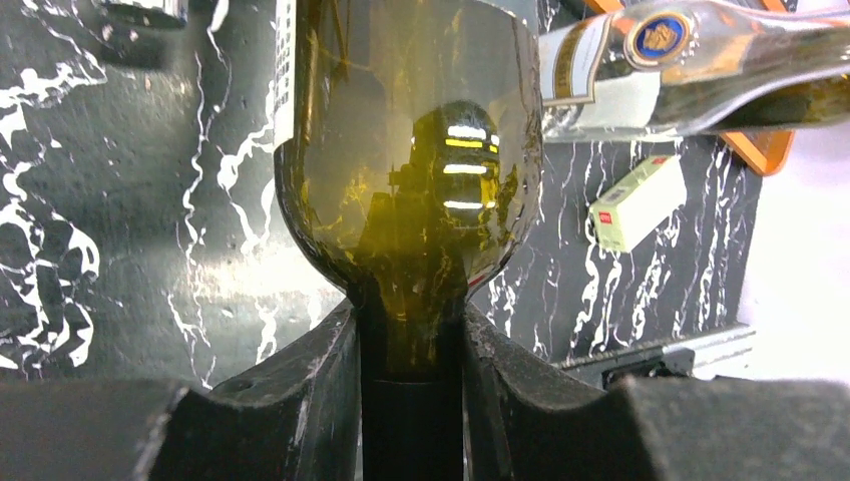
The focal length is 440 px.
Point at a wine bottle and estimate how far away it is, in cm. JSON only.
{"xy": [408, 137], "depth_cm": 9.3}
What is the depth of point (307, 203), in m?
0.100
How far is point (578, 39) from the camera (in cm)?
29.2
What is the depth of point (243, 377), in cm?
7.8
